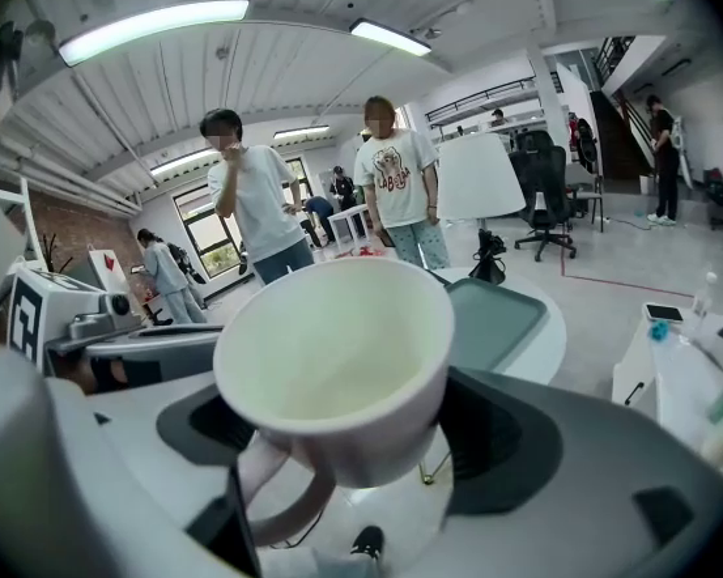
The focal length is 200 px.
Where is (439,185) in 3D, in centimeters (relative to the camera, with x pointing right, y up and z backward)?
(19.2, 24.5, -42.4)

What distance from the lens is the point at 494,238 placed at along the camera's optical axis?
442 mm

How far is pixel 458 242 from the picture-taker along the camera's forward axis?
2.510 metres

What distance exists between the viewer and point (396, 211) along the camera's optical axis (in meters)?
1.202

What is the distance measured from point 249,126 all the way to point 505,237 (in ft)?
13.463

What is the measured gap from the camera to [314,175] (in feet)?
14.146

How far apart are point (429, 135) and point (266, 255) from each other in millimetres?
4474

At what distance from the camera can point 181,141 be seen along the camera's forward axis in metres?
1.647

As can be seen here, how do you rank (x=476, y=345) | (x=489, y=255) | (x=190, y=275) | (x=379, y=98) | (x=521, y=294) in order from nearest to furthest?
(x=476, y=345), (x=521, y=294), (x=489, y=255), (x=379, y=98), (x=190, y=275)

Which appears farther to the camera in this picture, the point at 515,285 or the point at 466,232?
the point at 466,232

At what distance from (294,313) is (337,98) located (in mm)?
4013

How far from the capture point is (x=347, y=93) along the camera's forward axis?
2.485 metres

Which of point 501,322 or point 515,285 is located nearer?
point 501,322

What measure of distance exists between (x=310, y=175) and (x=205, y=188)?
2442 mm

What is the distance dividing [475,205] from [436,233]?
3.021 ft

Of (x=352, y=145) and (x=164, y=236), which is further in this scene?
(x=352, y=145)

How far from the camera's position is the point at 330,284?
0.094m

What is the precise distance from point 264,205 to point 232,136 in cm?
39.8

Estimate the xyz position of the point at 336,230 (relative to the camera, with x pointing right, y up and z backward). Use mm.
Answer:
(-411, 981, -3209)

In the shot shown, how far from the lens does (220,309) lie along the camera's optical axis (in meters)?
2.878

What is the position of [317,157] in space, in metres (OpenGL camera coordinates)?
(-1.063, 3.262, -4.207)

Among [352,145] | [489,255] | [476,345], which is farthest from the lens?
[352,145]

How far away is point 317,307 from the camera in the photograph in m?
0.094
